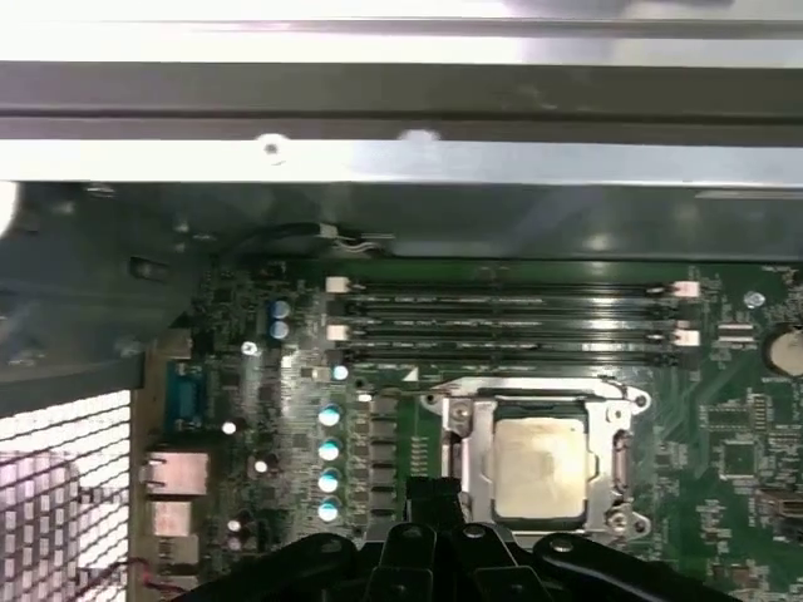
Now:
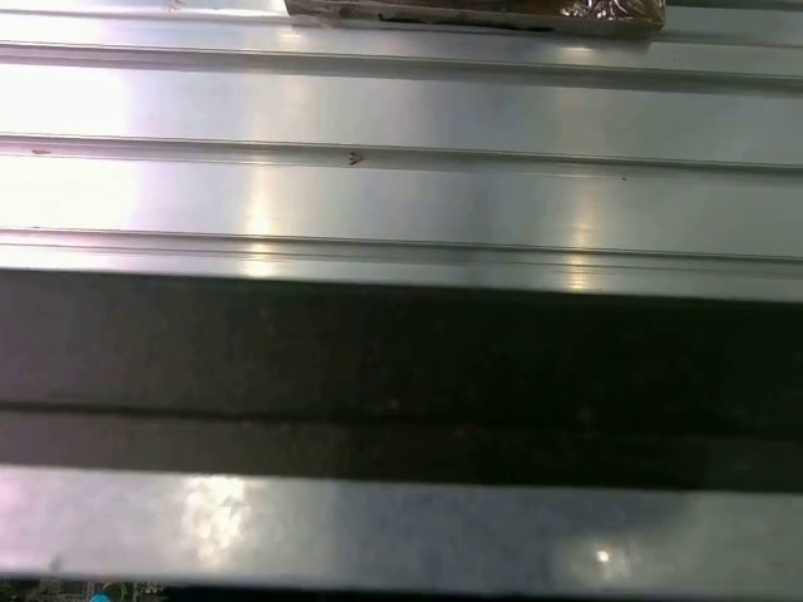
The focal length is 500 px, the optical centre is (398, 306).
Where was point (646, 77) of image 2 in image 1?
[733, 26]
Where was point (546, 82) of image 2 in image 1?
[647, 35]
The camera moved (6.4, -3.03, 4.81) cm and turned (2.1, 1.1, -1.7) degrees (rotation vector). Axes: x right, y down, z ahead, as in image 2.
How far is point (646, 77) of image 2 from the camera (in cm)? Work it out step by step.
Same point in image 1: (733, 26)
Lens distortion: small
Corrected for the turn = (733, 26) rotated by (-2.1, -1.1, 1.7) degrees = (721, 62)
Parallax in x = 721 − 646 = 75 px
Pixels from centre = 721 − 398 = 323 px
Depth = (focal length × move right − pixels from centre × move ahead) / parallax = (500 × 6.4 − 323 × 4.81) / 75 = (3200 − 1553.63) / 75 = 1646.37 / 75 = 22.0 cm
